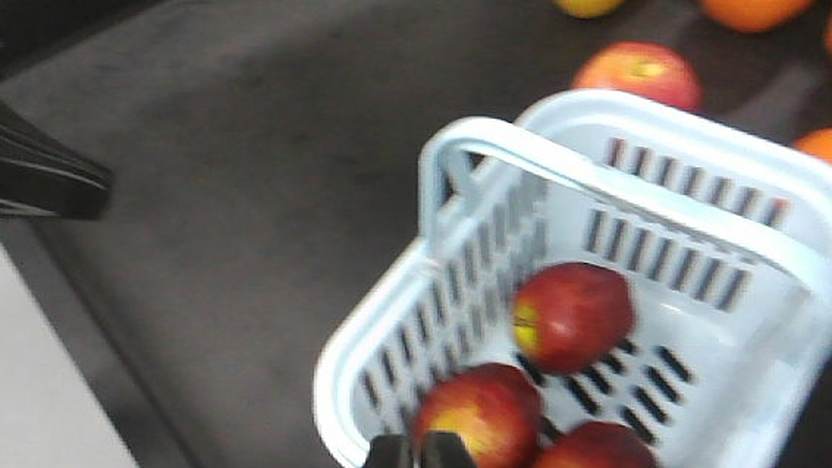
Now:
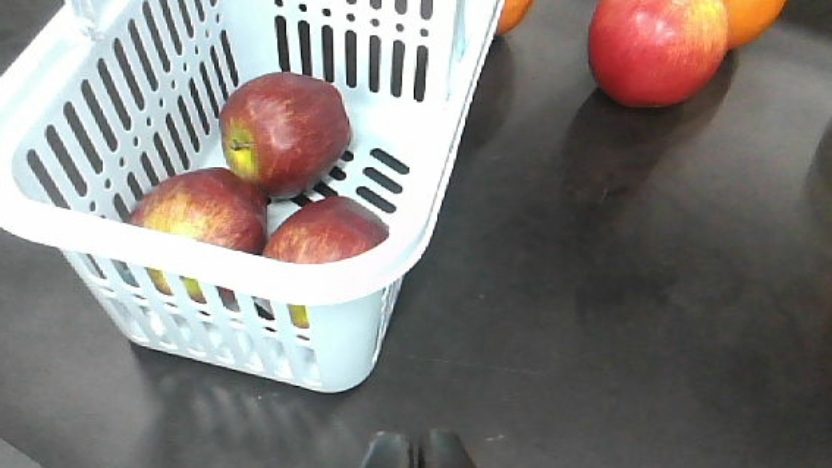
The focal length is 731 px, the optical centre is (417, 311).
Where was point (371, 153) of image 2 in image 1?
[655, 350]
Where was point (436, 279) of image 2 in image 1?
out of view
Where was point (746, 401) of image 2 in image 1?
out of view
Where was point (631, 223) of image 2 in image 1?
out of view
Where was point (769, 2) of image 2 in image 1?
out of view
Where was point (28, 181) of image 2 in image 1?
[360, 399]
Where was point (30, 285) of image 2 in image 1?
hidden
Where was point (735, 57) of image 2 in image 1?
out of view
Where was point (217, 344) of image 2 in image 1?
out of view
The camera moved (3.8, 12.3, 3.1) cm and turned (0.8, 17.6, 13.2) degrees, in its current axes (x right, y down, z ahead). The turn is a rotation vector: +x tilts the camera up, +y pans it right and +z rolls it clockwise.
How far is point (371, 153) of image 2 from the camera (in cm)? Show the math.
Same point in image 1: (655, 350)
Lens distortion: small
With the camera's turn undone = (655, 350) rotated by (-0.8, -17.6, -13.2) degrees = (428, 330)
Shift in y = 330 - 153 = 177 px
Pixels from centre = 330 - 311 = 19 px
Depth = (focal length · move down - pixels from centre · move ahead) / shift = (731 · 12.3 - 19 · 3.1) / 177 = (8991.3 - 58.9) / 177 = 8932.4 / 177 = 50.5 cm
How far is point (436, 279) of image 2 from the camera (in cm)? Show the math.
Same point in image 1: out of view, so can't triangulate
Depth by eye ≈ 44.8 cm
